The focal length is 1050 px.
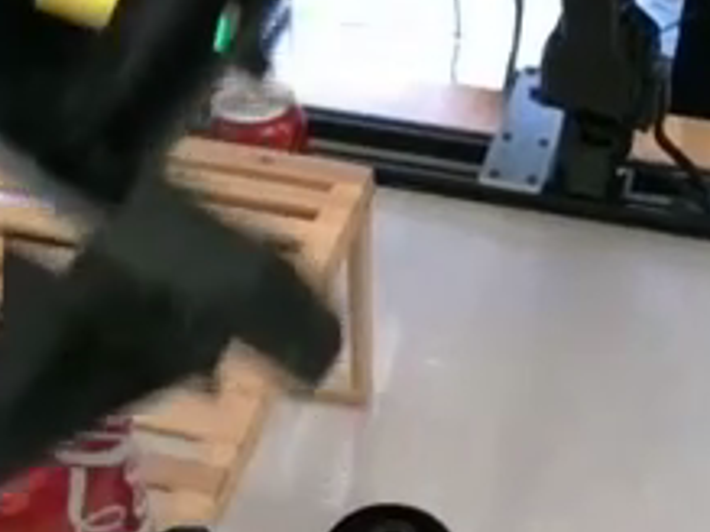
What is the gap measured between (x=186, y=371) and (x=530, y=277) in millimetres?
551

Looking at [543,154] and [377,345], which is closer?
[377,345]

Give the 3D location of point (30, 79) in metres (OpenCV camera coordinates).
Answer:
(-0.068, -0.039, 0.233)

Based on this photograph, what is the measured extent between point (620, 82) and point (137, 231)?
0.578 m

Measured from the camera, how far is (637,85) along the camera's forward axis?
725 mm

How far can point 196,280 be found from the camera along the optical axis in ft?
0.678

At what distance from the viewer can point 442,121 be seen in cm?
91.2

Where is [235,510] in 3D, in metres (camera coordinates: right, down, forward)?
(-0.069, 0.142, 0.602)

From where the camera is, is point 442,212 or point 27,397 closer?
point 27,397

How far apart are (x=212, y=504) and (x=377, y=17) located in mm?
2416

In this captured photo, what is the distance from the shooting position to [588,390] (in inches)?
26.54

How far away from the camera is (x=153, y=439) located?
452 mm

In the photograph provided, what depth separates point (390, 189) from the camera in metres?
0.848

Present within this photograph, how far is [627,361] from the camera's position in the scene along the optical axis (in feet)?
2.274

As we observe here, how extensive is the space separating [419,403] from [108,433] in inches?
15.16

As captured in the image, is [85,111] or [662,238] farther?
[662,238]

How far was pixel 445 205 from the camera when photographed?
83.2cm
